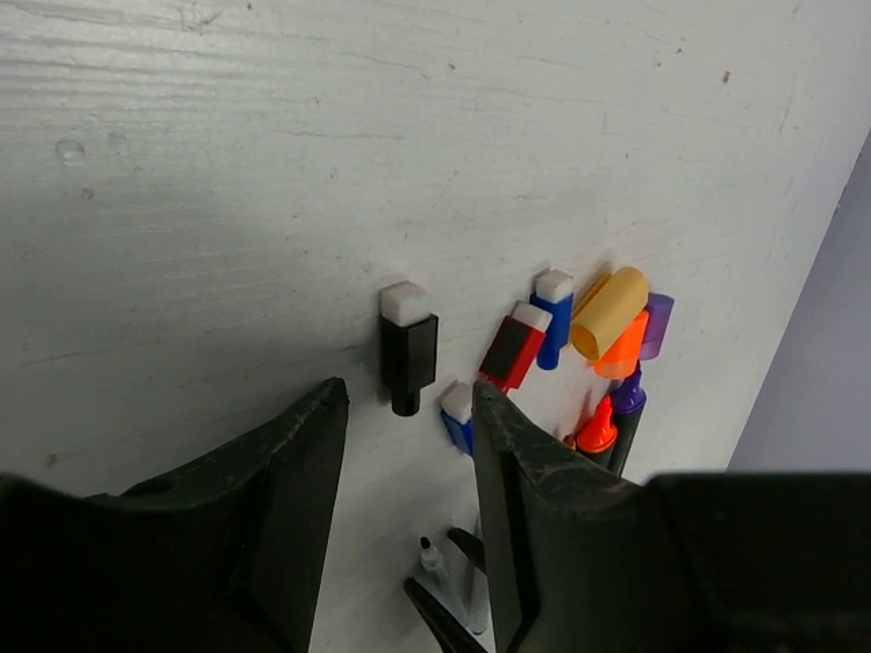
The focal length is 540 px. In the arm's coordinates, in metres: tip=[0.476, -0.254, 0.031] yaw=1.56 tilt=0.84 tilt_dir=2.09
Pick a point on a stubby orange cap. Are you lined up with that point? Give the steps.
Stubby orange cap: at (618, 363)
Spot straight below the gripper: (389, 381)
Error right in the picture ≈ 0.137 m
Error up in the picture ≈ -0.052 m (measured in the arm's xy plane; from this camera angle, the point appears above the landing spot)
Picture right, in the arm's axes = (cos(yaw), sin(yaw)) = (cos(1.56), sin(1.56)) = (0.011, 1.000)
Picture up, in the arm's axes = (-sin(yaw), cos(yaw)) = (-1.000, 0.011)
Move = error right × picture right + error up × picture up = 0.137 × (0.011, 1.000) + (-0.052) × (-1.000, 0.011) = (0.054, 0.136) m
Target = tip + move = (0.476, -0.254) + (0.054, 0.136) = (0.530, -0.118) m
Distance to move = √(0.054² + 0.136²) = 0.146 m
Lined up (within 0.02 m)? 0.146 ≥ 0.02, so no
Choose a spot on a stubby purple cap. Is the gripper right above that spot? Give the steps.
Stubby purple cap: at (660, 305)
Spot straight below the gripper: (389, 381)
Error right in the picture ≈ 0.170 m
Error up in the picture ≈ -0.031 m (measured in the arm's xy plane; from this camera angle, the point appears above the landing spot)
Picture right, in the arm's axes = (cos(yaw), sin(yaw)) = (cos(1.56), sin(1.56)) = (0.011, 1.000)
Picture up, in the arm's axes = (-sin(yaw), cos(yaw)) = (-1.000, 0.011)
Move = error right × picture right + error up × picture up = 0.170 × (0.011, 1.000) + (-0.031) × (-1.000, 0.011) = (0.033, 0.170) m
Target = tip + move = (0.476, -0.254) + (0.033, 0.170) = (0.509, -0.084) m
Distance to move = √(0.033² + 0.170²) = 0.173 m
Lined up (within 0.02 m)? 0.173 ≥ 0.02, so no
